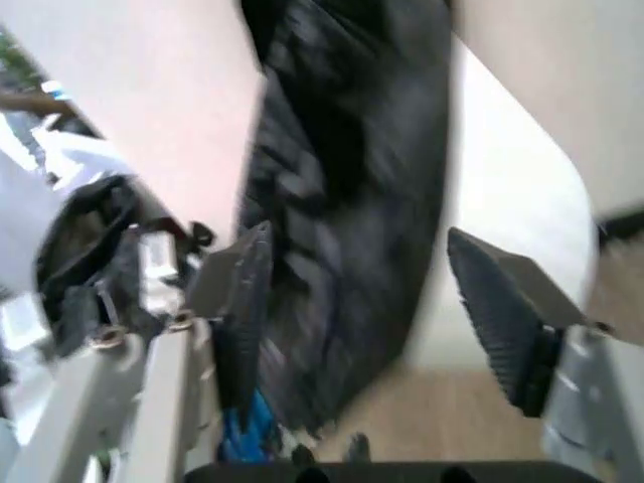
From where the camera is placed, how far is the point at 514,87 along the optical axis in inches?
18.01

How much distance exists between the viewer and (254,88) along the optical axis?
1.793 ft

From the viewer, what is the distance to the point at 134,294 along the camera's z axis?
699mm
